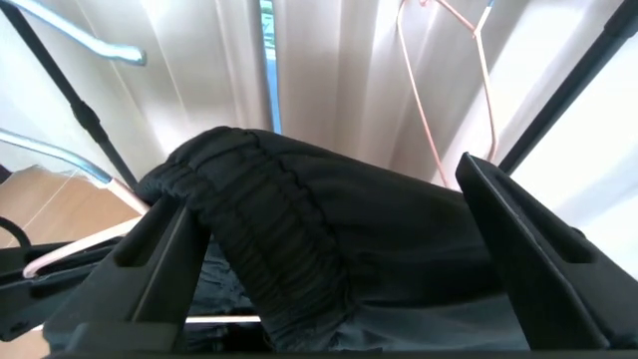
How far is the surface at (391, 115) beyond the surface at (472, 124) as seen from the camera? Report lengths in millimetres. Tell me briefly. Close to 98 millimeters.
How far is the surface at (97, 218) beyond the surface at (73, 140) as seen from the camera? Report lengths in millimetres. Tell me briefly. Close to 425 millimeters.
closest to cam between the surface at (238, 113) and the surface at (495, 70)? Tell me briefly. The surface at (495, 70) is the nearer one.
What's the depth of the surface at (491, 59) in this frame? Report lengths in millimetres. Tell me briefly. 498 millimeters, roughly.
For the log: distance between the surface at (391, 115) and the surface at (238, 113)? Report lengths in millimetres. Tell me briefly. About 393 millimeters apart.
